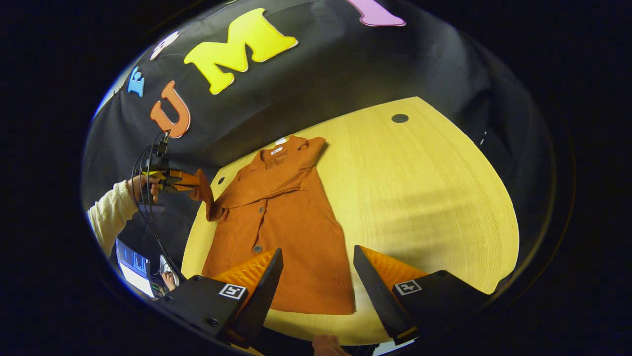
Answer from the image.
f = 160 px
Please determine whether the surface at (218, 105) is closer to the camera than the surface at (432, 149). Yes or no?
No.
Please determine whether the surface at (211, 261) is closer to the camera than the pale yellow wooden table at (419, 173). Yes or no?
No.
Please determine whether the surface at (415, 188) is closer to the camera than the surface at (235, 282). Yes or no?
No.
